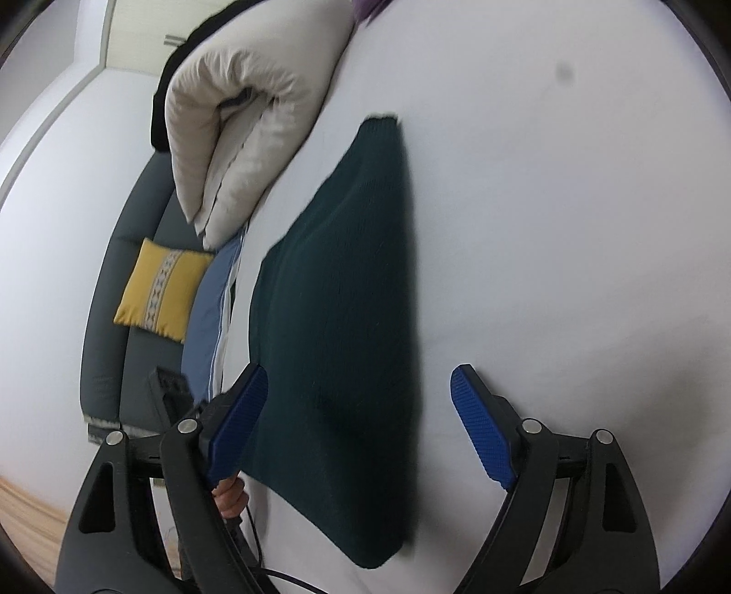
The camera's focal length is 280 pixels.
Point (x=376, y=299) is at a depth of 15.6 centimetres.
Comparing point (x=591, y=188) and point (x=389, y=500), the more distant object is point (x=389, y=500).
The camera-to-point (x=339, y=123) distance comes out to 34.1 centimetres.
